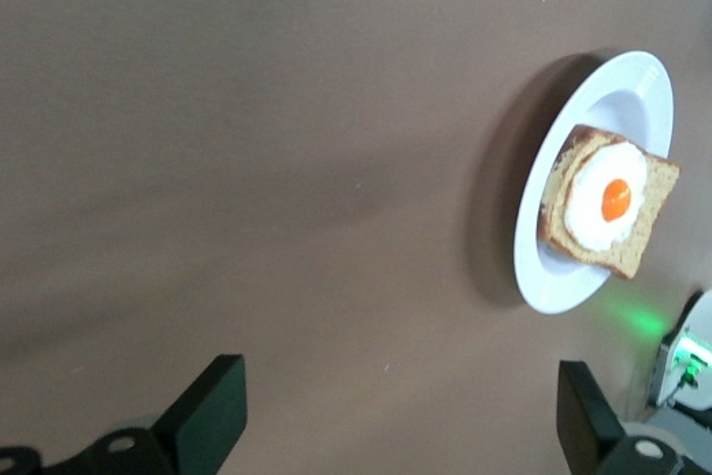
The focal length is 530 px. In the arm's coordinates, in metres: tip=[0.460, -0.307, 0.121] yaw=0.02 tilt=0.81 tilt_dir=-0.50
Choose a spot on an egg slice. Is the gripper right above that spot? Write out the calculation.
Egg slice: pixel (611, 203)
Spot straight below the gripper: (232, 237)
Offset right in the picture ≈ 0.280 m
Offset up in the picture ≈ -0.071 m (measured in the arm's xy plane; from this camera angle, the point appears above the landing spot)
Picture right, in the arm's axes = (cos(yaw), sin(yaw)) = (cos(0.02), sin(0.02)) = (1.000, 0.020)
Picture up, in the arm's axes = (-sin(yaw), cos(yaw)) = (-0.020, 1.000)
Move = offset right × picture right + offset up × picture up = 0.280 × (1.000, 0.020) + (-0.071) × (-0.020, 1.000) = (0.281, -0.065) m
Goal = tip + move = (0.460, -0.307) + (0.281, -0.065) = (0.741, -0.372) m
Distance to move = √(0.281² + (-0.065)²) = 0.288 m
Lined up (within 0.02 m)? 0.288 ≥ 0.02, so no
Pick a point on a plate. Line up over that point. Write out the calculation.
Plate: pixel (646, 101)
Spot straight below the gripper: (232, 237)
Offset right in the picture ≈ 0.339 m
Offset up in the picture ≈ -0.003 m
Picture right, in the arm's axes = (cos(yaw), sin(yaw)) = (cos(0.02), sin(0.02)) = (1.000, 0.020)
Picture up, in the arm's axes = (-sin(yaw), cos(yaw)) = (-0.020, 1.000)
Move = offset right × picture right + offset up × picture up = 0.339 × (1.000, 0.020) + (-0.003) × (-0.020, 1.000) = (0.339, 0.004) m
Goal = tip + move = (0.460, -0.307) + (0.339, 0.004) = (0.799, -0.303) m
Distance to move = √(0.339² + 0.004²) = 0.339 m
Lined up to begin with (within 0.02 m)? 0.339 ≥ 0.02, so no
